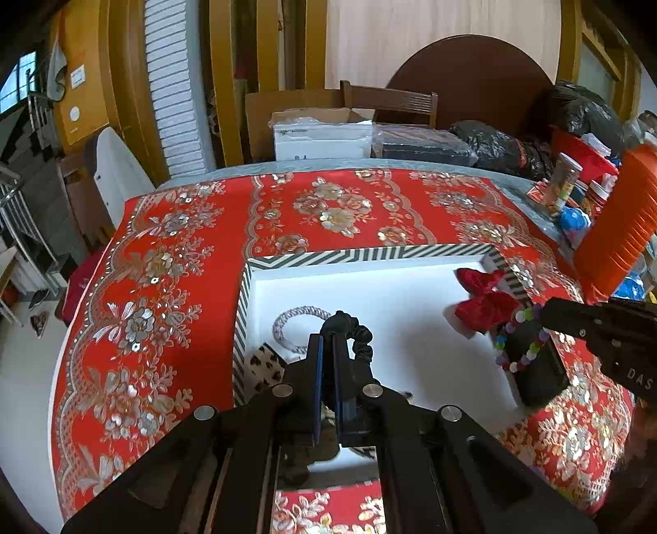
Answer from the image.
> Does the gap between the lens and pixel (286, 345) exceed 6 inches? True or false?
True.
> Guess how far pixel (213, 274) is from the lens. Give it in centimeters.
30.4 centimeters.
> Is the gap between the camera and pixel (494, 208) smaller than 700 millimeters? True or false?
True.
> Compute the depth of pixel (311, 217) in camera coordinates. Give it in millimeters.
388 millimeters.
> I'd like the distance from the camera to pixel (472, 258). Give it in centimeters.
32.0 centimeters.
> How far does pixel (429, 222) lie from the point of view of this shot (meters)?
0.393 meters.
